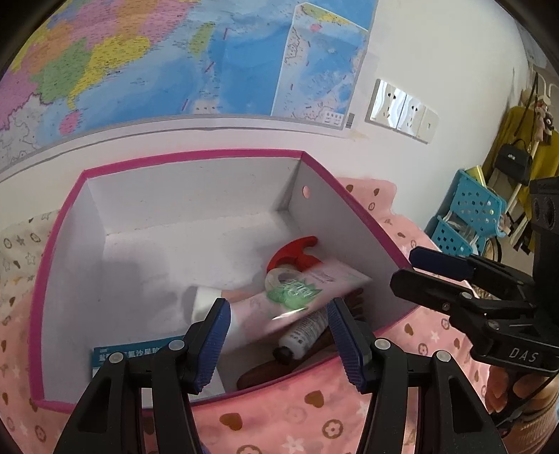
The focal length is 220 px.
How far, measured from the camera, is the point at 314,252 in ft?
0.94

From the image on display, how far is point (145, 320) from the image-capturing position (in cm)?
17.5

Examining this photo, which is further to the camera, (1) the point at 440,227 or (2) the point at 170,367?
(1) the point at 440,227

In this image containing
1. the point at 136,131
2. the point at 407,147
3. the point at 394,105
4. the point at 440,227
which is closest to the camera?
the point at 136,131

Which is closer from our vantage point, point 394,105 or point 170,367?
point 170,367

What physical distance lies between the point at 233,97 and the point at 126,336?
29.6 cm

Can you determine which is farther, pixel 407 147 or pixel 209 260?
pixel 407 147

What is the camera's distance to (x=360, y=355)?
67 millimetres

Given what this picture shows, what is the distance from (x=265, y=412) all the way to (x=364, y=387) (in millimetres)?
139

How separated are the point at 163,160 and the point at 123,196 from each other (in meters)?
0.07

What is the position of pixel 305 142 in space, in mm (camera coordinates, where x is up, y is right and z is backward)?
(133, 41, -326)

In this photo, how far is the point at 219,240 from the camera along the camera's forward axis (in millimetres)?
276

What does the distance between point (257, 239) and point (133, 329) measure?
19.2 centimetres

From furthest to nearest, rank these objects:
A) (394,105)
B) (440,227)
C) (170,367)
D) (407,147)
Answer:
1. (440,227)
2. (407,147)
3. (394,105)
4. (170,367)

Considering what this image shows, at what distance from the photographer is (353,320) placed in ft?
0.29

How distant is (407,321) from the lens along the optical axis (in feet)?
0.77

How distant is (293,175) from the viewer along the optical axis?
308 mm

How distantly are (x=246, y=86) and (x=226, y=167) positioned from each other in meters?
0.11

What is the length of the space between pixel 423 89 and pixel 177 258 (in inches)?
21.49

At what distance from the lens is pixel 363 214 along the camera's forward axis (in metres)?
0.21

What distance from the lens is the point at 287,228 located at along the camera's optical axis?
320 mm

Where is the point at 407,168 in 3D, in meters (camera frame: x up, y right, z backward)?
(0.152, 0.317, -0.466)

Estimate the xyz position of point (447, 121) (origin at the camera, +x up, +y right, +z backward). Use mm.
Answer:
(297, 446, -406)
